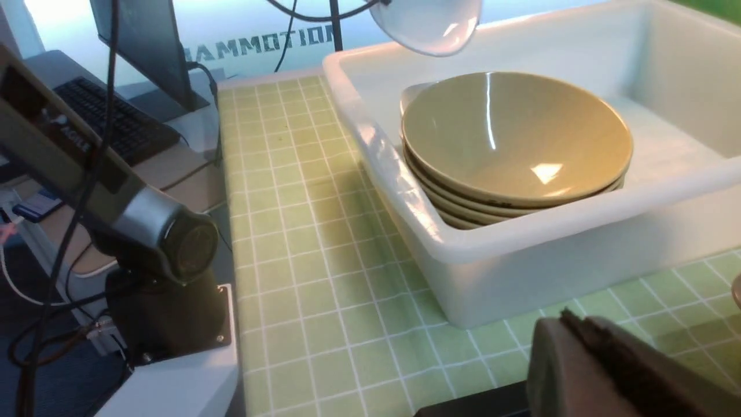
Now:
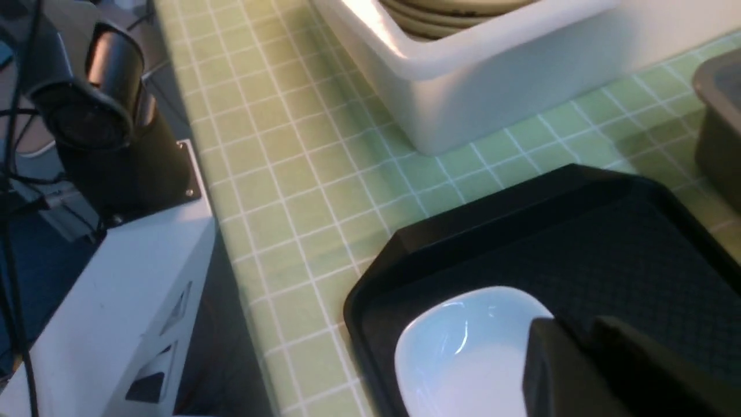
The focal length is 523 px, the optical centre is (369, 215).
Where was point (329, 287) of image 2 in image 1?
out of view
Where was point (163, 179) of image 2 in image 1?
[198, 323]
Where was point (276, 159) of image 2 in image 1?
[309, 313]
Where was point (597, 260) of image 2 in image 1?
out of view
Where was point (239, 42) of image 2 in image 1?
[292, 197]
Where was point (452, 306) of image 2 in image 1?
out of view
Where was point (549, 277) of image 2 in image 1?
out of view
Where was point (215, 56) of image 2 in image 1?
[268, 207]
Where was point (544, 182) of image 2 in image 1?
hidden
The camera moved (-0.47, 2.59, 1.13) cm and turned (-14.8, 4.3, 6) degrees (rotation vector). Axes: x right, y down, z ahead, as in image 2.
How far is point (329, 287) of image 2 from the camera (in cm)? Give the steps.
In image 1: out of view, so can't triangulate
Depth ≈ 44.2 cm
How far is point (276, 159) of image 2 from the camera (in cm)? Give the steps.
In image 1: (309, 313)
Lens distortion: small
With the camera's turn undone = (309, 313) rotated by (14.8, -4.3, -6) degrees = (273, 185)
Shift in y = 185 - 159 = 26 px
Pixels from centre = 185 - 215 = -30 px
Depth = (focal length * move down - pixels from centre * move ahead) / shift = (523 * 2.59 - (-30) * 1.13) / 26 = (1354.57 - (-33.9)) / 26 = 1388.47 / 26 = 53.4 cm
